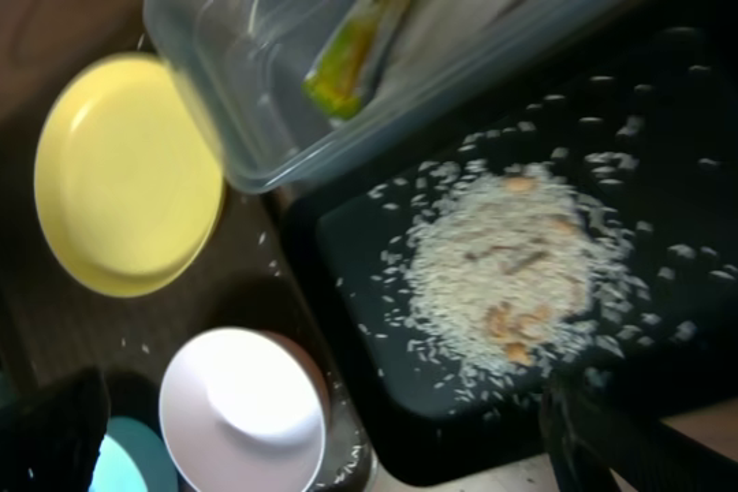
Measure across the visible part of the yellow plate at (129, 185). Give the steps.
Physical span ≈ 18.1 cm
Edge pixels: (68, 88), (179, 273)
Span in the image = √((179 - 68)² + (273 - 88)²) = 216 px
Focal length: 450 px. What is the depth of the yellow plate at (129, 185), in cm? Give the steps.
Distance = focal length · physical span / span in the image = 450 · 18.1 / 216 = 37.7 cm
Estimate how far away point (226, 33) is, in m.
0.28
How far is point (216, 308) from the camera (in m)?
0.34
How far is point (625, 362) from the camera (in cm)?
24.7
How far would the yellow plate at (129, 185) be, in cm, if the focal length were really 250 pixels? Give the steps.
Distance = focal length · physical span / span in the image = 250 · 18.1 / 216 = 20.9 cm
